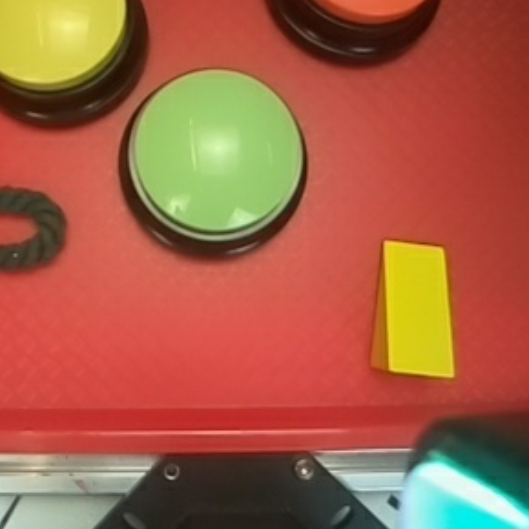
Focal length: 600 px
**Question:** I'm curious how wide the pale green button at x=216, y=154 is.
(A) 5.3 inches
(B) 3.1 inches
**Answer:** B

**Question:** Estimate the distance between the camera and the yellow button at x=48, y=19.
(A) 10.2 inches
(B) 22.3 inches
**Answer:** A

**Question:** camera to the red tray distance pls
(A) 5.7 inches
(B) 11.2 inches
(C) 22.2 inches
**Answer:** B

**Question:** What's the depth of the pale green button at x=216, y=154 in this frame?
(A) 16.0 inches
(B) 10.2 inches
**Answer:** B

